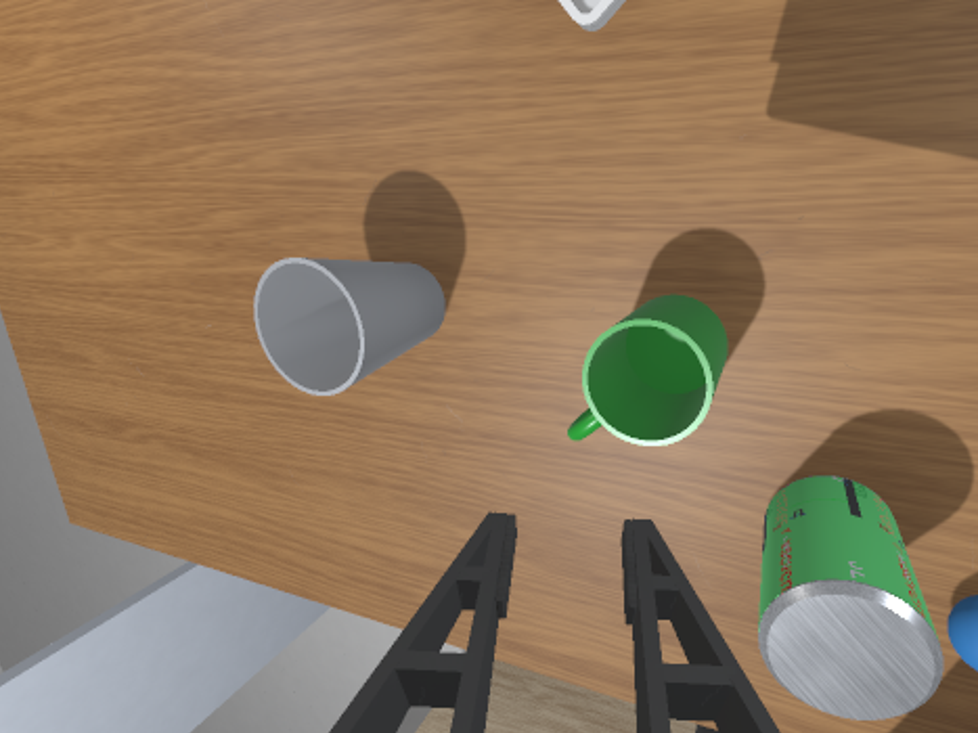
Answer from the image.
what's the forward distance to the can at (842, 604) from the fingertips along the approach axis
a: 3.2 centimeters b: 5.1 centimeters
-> b
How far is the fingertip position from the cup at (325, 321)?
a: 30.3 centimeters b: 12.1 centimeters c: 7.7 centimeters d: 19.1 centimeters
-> a
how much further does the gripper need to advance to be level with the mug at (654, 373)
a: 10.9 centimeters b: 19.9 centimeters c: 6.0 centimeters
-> b
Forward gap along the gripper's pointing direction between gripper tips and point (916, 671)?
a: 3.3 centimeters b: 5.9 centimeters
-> a
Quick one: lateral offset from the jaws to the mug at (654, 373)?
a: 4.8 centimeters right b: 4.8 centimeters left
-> a
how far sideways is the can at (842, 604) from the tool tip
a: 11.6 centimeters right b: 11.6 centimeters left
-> a
